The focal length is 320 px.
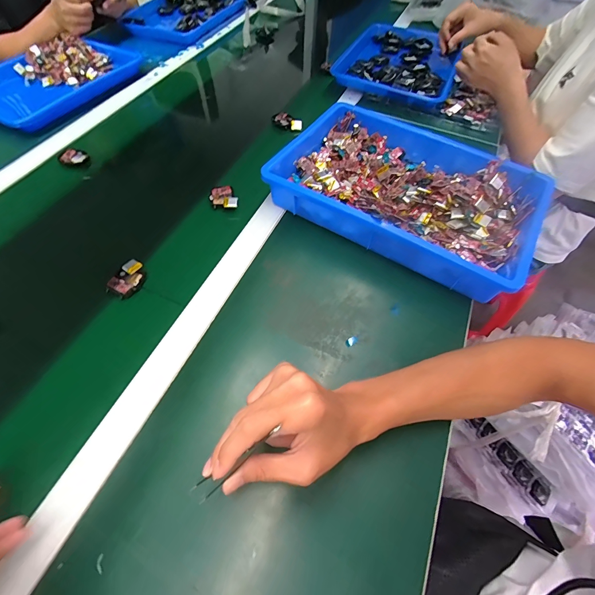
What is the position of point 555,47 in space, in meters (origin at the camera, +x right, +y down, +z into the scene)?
(0.606, -0.587, 0.755)

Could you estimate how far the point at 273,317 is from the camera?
1.334 feet

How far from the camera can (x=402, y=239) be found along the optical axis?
410 millimetres

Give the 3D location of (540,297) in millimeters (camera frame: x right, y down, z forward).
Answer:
(943, -1, 1249)

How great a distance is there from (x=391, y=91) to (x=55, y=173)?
0.646m

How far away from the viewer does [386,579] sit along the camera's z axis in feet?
0.903

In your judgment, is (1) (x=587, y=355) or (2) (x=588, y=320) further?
(2) (x=588, y=320)

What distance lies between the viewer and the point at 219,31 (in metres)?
0.877

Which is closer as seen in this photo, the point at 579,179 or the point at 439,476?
the point at 439,476

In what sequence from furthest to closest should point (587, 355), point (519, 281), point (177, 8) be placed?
point (177, 8), point (519, 281), point (587, 355)

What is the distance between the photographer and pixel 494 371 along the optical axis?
0.324m

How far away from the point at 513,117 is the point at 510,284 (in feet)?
1.670

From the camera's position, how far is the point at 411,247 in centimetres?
41.1

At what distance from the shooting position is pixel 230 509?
296 mm

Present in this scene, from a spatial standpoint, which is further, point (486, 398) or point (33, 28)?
point (33, 28)

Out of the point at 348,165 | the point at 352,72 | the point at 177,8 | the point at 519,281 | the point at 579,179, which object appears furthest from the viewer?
the point at 177,8

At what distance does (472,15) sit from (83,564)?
1.087 meters

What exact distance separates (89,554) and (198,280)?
12.06 inches

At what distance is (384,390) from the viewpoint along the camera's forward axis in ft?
1.044

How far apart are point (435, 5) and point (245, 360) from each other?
1.133 meters

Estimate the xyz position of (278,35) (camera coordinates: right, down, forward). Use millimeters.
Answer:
(-85, -1164, 1430)

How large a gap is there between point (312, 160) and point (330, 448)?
45.0 centimetres

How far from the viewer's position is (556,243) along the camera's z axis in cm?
71.1
